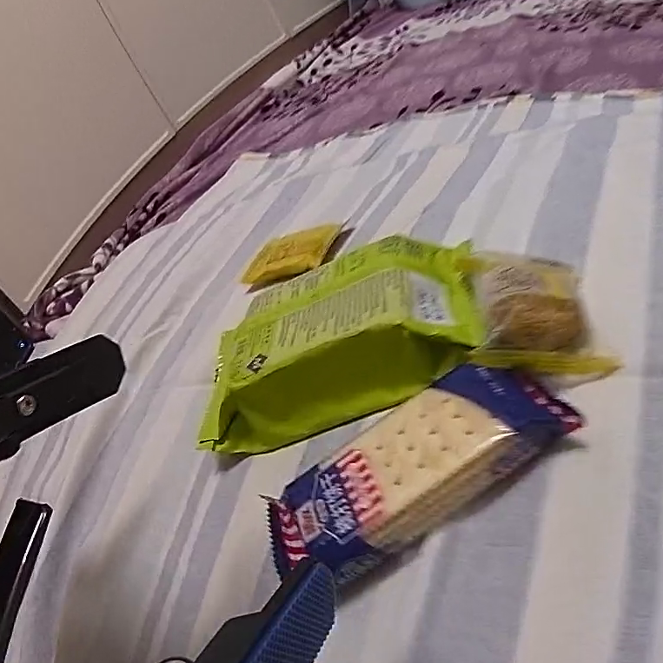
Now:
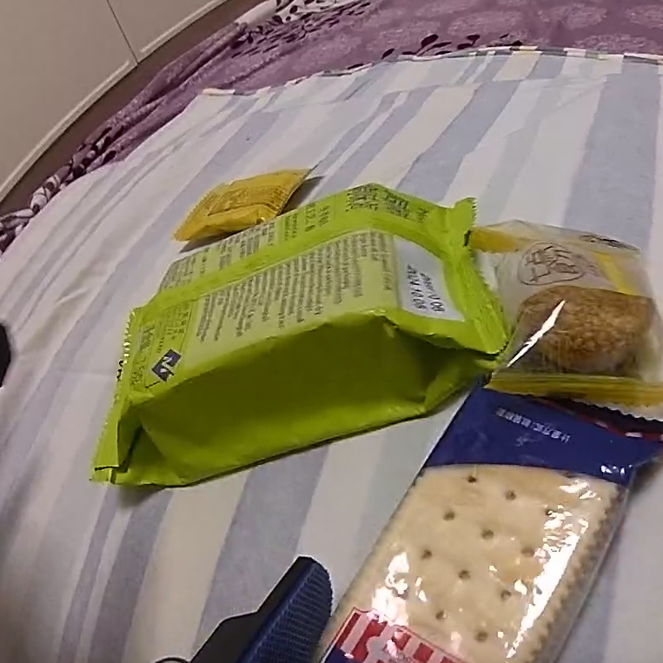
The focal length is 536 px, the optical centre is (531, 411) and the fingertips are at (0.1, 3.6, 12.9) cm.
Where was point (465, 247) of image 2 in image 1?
[458, 274]
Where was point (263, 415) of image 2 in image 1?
[324, 397]
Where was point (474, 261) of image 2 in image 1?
[466, 284]
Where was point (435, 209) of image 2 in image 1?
[442, 250]
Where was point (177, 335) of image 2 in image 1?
[264, 344]
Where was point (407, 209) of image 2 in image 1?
[421, 252]
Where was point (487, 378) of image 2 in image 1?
[469, 358]
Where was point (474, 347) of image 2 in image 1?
[464, 342]
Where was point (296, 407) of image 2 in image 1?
[347, 390]
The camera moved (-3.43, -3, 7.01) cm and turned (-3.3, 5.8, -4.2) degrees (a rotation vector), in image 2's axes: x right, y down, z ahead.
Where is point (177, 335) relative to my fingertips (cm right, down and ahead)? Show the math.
In image 1: (264, 344)
Lens distortion: noticeable, but triangulation still works here
Without the rotation = (264, 344) rotated by (3.3, -5.8, 4.2) degrees = (197, 285)
Shift in y = 285 - 335 = -50 px
Pixels from centre = 285 - 411 = -126 px
Depth = (focal length · move down - pixels from centre · move ahead) / shift = (536 · (-3) - (-126) · 7.01) / (-50) = (-1608 - (-883.26)) / (-50) = -724.74 / (-50) = 14.5 cm
Right of the camera ≈ -11.5 cm
Down from the camera ≈ -2.5 cm
Offset = (right, down, depth) - fingertips = (-11.5, -2.5, 14.5) - (0.1, 3.6, 12.9) = (-11.6, -6.1, 1.6) cm
Between the fingers? no
